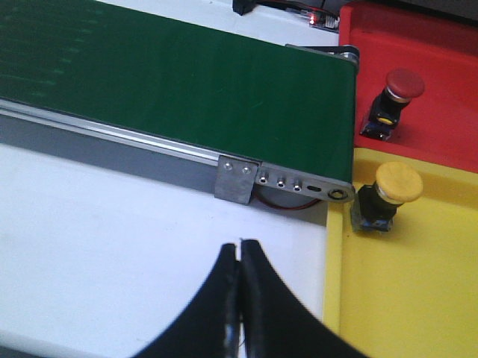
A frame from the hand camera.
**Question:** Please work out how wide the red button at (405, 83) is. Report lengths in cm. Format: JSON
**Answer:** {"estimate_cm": 3.7}

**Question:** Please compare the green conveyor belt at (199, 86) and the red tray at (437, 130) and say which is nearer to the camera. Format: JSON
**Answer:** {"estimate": "green conveyor belt"}

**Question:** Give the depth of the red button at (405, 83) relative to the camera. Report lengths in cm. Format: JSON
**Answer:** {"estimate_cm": 36.1}

